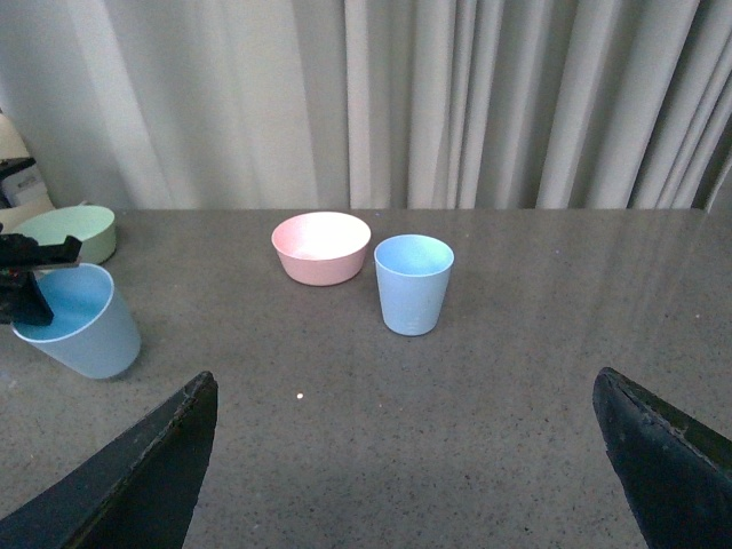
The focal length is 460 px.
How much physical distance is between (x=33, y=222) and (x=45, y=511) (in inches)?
26.94

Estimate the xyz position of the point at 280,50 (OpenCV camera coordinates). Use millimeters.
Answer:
(-113, -302, 597)

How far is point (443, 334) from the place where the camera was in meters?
0.469

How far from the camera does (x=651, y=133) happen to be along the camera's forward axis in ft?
2.103

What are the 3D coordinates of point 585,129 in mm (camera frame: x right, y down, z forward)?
(313, -215, 648)

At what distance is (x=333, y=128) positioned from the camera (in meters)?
0.663

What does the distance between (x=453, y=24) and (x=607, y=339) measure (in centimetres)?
40.9

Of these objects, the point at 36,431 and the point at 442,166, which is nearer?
the point at 36,431

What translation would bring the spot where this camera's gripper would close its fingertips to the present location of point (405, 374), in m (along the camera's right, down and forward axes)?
(0.028, 0.065, 0.321)

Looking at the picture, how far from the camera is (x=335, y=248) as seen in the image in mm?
609

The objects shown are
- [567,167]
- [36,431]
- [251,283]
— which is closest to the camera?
[36,431]

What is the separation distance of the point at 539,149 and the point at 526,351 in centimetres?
39.4

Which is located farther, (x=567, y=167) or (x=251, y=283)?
(x=567, y=167)

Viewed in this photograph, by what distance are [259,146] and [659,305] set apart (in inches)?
22.44

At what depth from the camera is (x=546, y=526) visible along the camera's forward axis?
302 mm

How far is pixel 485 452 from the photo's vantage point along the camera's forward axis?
35.1cm

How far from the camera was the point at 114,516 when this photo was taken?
6.5cm

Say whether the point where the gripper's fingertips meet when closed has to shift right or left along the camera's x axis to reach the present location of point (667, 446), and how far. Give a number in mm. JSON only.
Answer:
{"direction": "right", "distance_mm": 44}

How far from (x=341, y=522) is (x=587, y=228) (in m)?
0.556

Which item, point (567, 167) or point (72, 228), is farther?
point (567, 167)

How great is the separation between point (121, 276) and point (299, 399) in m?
0.320

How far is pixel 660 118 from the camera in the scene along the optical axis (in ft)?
2.095

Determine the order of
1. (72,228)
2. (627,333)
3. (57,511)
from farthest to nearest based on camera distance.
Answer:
(72,228) > (627,333) > (57,511)

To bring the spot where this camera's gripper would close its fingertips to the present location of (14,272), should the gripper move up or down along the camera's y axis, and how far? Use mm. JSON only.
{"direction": "up", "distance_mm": 28}

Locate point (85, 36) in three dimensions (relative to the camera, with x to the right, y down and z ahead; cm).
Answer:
(-36.9, -32.1, 59.3)

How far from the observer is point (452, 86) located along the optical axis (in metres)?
0.605

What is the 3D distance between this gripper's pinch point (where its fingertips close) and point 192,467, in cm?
4.5
